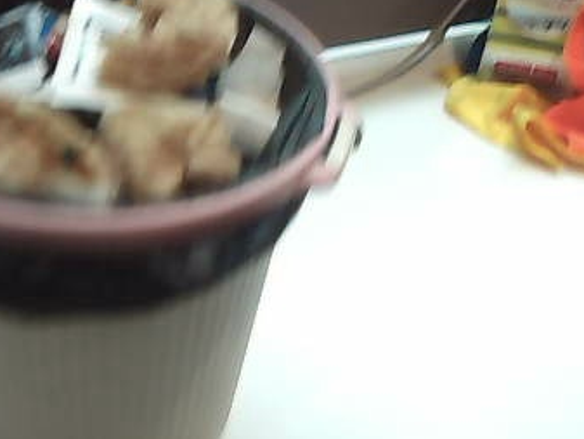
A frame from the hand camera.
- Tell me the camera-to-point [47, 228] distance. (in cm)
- 30.3 cm
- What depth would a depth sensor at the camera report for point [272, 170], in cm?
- 35.2 cm
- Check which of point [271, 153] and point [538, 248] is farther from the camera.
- point [538, 248]
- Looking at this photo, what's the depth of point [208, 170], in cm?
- 34.5 cm
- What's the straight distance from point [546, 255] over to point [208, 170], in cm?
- 50.6 cm
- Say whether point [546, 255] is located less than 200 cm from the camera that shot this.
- yes
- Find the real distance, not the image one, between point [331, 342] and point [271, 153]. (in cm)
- 29.3 cm
